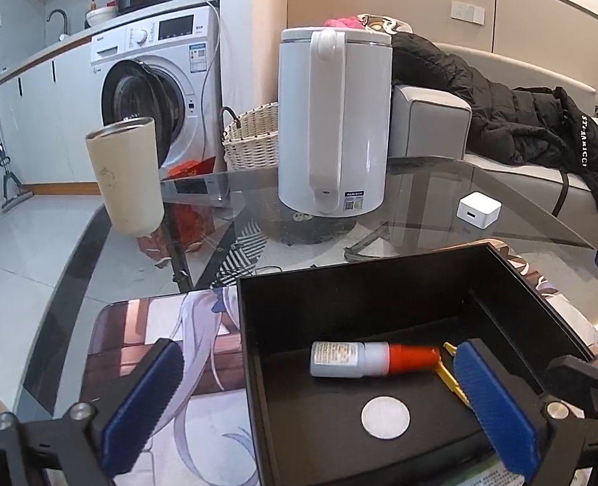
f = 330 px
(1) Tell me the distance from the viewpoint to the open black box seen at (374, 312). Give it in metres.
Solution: Roughly 0.213 m from the viewpoint.
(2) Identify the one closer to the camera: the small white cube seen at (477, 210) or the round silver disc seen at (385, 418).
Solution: That's the round silver disc.
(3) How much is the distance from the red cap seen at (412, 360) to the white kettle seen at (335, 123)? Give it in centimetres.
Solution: approx 20.9 cm
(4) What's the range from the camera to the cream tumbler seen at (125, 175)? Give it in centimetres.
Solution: It's 30.9 cm away.
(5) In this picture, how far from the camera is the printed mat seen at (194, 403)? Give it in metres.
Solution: Estimated at 0.185 m.
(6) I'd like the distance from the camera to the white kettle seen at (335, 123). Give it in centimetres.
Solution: 28.0 cm or so.
